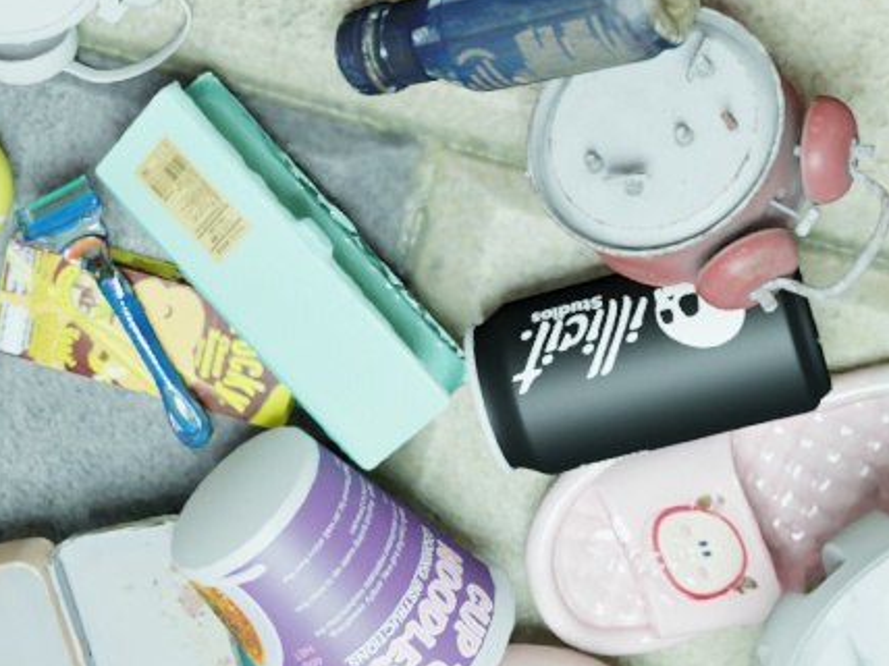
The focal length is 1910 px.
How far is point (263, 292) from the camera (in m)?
0.80
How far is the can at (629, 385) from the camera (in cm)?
84.0
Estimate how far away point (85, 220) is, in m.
0.88
